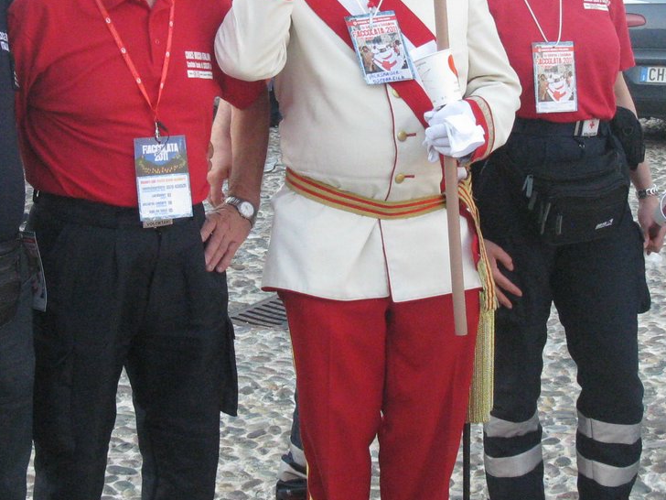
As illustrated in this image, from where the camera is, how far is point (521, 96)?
353cm

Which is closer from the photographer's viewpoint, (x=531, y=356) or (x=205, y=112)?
(x=205, y=112)

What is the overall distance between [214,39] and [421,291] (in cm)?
76

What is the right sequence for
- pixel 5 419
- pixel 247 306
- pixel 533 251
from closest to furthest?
pixel 5 419 → pixel 533 251 → pixel 247 306

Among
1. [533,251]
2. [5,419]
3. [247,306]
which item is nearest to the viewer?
[5,419]

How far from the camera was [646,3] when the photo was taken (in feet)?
34.4

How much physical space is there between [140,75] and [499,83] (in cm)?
88

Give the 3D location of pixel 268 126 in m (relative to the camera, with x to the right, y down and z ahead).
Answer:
(-0.17, -0.32, 3.43)

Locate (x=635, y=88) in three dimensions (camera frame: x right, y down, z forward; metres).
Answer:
(2.32, -1.24, 10.26)

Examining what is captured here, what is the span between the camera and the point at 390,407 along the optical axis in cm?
328

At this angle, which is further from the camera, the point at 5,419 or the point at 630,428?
the point at 630,428

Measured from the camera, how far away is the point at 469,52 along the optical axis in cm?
325

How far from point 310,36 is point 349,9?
0.11m

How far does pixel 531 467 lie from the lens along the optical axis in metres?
3.72

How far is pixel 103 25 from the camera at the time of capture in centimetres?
292

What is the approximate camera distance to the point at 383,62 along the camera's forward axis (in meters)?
3.05

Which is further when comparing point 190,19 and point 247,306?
point 247,306

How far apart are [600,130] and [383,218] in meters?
0.85

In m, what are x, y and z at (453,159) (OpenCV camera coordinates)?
(0.27, -0.21, 3.06)

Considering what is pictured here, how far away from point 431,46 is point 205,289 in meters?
0.77

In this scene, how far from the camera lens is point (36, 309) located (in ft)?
9.75

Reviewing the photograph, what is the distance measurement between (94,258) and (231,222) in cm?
41

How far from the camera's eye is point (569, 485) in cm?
433
